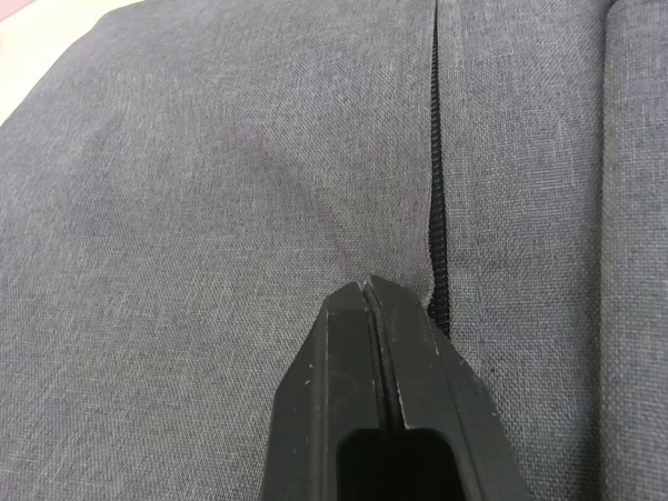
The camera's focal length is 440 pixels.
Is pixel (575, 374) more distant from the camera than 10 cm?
no
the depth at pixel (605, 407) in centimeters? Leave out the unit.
7.3
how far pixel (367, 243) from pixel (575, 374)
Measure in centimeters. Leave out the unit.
4.7
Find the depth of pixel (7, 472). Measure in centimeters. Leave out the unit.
9.4
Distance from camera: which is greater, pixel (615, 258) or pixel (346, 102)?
pixel (346, 102)
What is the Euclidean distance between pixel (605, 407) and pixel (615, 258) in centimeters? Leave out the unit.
2.8
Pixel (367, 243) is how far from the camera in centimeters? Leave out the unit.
9.8
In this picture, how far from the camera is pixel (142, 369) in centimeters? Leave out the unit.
10.0
